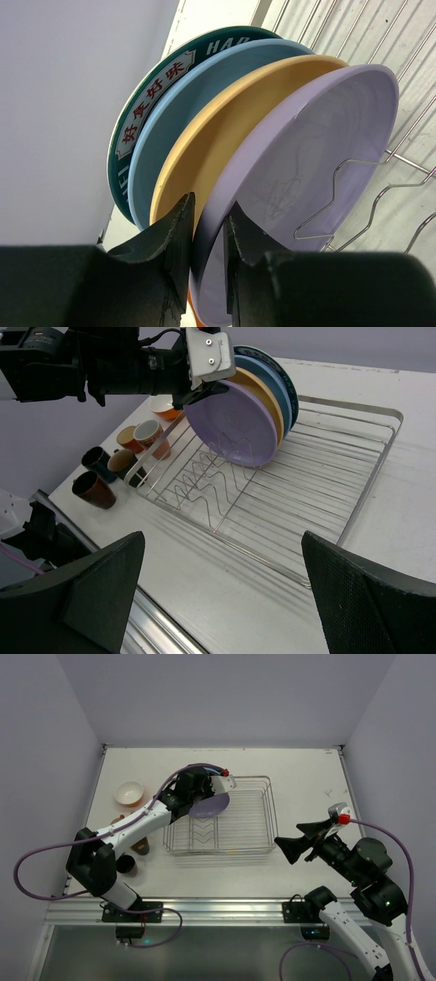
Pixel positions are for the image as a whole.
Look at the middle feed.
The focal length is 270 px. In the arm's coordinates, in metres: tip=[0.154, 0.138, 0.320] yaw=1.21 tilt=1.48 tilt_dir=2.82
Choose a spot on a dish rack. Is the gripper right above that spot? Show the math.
Dish rack: pixel (320, 484)
Spot straight below the gripper: (290, 619)
Error right in the image: about 0.085 m
Error up in the image: about 0.230 m
Image right, in the arm's axes = (cos(yaw), sin(yaw)) = (cos(1.21), sin(1.21)) = (0.353, 0.936)
Image up, in the arm's axes = (-sin(yaw), cos(yaw)) = (-0.936, 0.353)
Move = error right * image right + error up * image up = 0.085 * (0.353, 0.936) + 0.230 * (-0.936, 0.353) = (-0.185, 0.161) m
Target = tip + move = (0.154, 0.138) + (-0.185, 0.161) = (-0.031, 0.299) m
Length of the move = sqrt((-0.185)^2 + 0.161^2) = 0.245 m
Lined up (within 0.02 m)? 0.245 >= 0.02, so no
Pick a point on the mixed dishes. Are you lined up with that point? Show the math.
Mixed dishes: pixel (235, 422)
Spot straight below the gripper: (290, 619)
Error right in the image: about -0.046 m
Error up in the image: about 0.327 m
Image right, in the arm's axes = (cos(yaw), sin(yaw)) = (cos(1.21), sin(1.21)) = (0.353, 0.936)
Image up, in the arm's axes = (-sin(yaw), cos(yaw)) = (-0.936, 0.353)
Move = error right * image right + error up * image up = -0.046 * (0.353, 0.936) + 0.327 * (-0.936, 0.353) = (-0.322, 0.072) m
Target = tip + move = (0.154, 0.138) + (-0.322, 0.072) = (-0.168, 0.210) m
Length of the move = sqrt((-0.322)^2 + 0.072^2) = 0.330 m
Lined up (within 0.02 m)? 0.330 >= 0.02, so no
